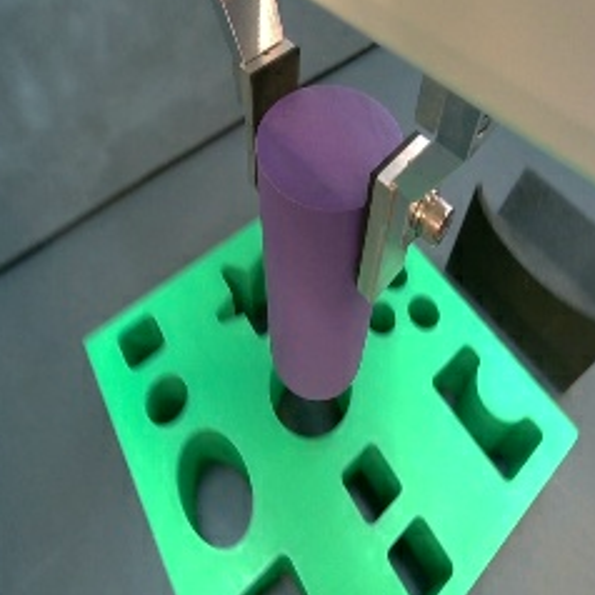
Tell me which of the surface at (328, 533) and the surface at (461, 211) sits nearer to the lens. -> the surface at (328, 533)
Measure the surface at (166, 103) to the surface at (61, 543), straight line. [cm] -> 31.2 cm
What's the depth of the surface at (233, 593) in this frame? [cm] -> 20.1 cm
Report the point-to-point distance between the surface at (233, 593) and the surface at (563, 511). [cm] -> 22.5 cm
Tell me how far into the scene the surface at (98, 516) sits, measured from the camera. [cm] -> 26.3 cm
